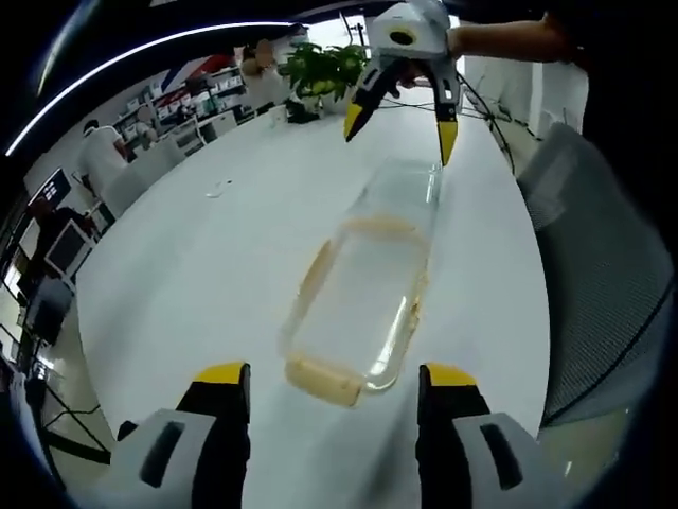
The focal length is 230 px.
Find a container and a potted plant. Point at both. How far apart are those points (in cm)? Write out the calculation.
Container: pixel (350, 328), depth ≈ 19.3 cm
Potted plant: pixel (321, 73), depth ≈ 59.0 cm
Gap across the image ≈ 73.0 cm
Depth gap = 59.0 − 19.3 = 39.7 cm
Total distance = √(gap across the image² + depth gap²) = √(73.0² + 39.7²) = 83.1 cm
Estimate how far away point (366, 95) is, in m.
0.20
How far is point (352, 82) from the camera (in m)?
0.63
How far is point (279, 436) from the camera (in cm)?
13.7
